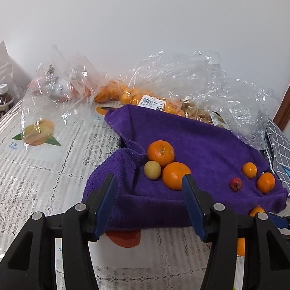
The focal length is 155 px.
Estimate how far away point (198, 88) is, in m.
0.406
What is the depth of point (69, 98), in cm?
24.9
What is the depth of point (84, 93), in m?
0.271
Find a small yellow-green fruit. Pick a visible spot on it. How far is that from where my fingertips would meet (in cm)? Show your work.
Where the fingertips would meet: at (149, 177), depth ~ 13.1 cm
Small yellow-green fruit: at (152, 169), depth ~ 19.8 cm
Forward = object depth - fingertip depth = 19.8 - 13.1 = 6.7 cm
Right of the fingertips ~ 0.4 cm
Down from the fingertips ~ 0.7 cm
Total distance = sqrt(forward**2 + right**2 + down**2) = sqrt(6.7**2 + 0.4**2 + 0.7**2) = 6.7 cm
